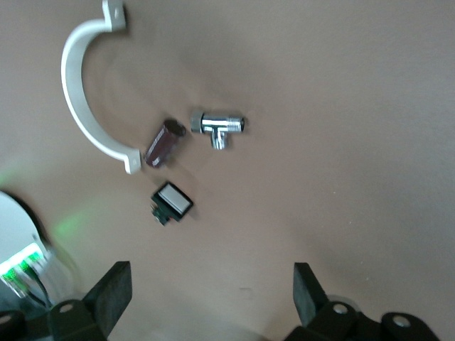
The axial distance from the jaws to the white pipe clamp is 21.3 centimetres.
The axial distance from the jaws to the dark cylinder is 16.8 centimetres.
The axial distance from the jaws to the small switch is 20.0 centimetres.
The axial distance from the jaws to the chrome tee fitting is 14.6 centimetres.
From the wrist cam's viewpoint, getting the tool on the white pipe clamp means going up.
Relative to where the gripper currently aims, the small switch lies 6.6 centimetres left and 0.7 centimetres up.
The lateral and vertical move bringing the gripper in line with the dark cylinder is 6.5 centimetres left and 8.4 centimetres up.
